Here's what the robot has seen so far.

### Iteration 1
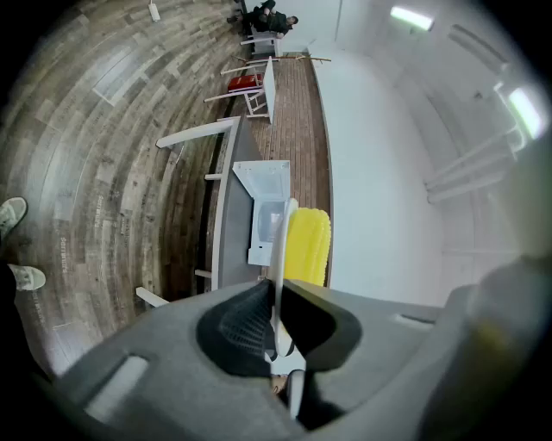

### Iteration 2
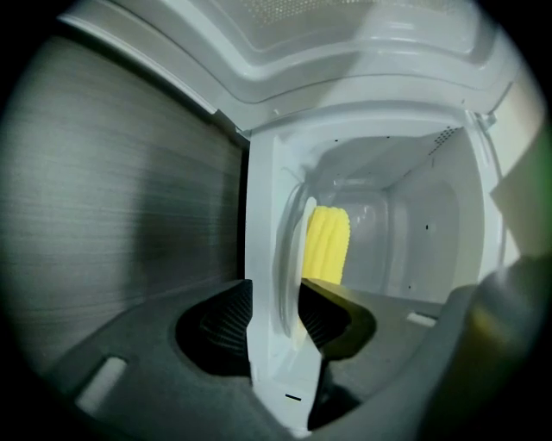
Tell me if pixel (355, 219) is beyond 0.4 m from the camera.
no

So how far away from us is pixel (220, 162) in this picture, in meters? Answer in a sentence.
Along the camera's viewing axis, pixel (220, 162) is 0.11 m out.

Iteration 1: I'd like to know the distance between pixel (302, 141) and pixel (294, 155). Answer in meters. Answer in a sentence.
The Euclidean distance from pixel (302, 141) to pixel (294, 155) measures 0.24 m.

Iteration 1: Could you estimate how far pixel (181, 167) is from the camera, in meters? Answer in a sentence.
Measured from the camera, pixel (181, 167) is 1.02 m away.

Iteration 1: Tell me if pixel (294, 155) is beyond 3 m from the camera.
no

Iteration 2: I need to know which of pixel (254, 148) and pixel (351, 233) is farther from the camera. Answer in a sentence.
Of pixel (254, 148) and pixel (351, 233), the one sitting further away is pixel (351, 233).

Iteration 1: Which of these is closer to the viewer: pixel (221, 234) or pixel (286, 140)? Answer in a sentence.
Between pixel (221, 234) and pixel (286, 140), the one closer to the camera is pixel (221, 234).

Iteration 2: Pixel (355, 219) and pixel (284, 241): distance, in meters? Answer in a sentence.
The straight-line distance between pixel (355, 219) and pixel (284, 241) is 0.27 m.

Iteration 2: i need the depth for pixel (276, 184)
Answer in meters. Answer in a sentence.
From the lens, pixel (276, 184) is about 0.11 m away.

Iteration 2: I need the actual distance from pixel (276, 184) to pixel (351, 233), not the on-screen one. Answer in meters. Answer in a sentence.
The Euclidean distance from pixel (276, 184) to pixel (351, 233) measures 0.28 m.

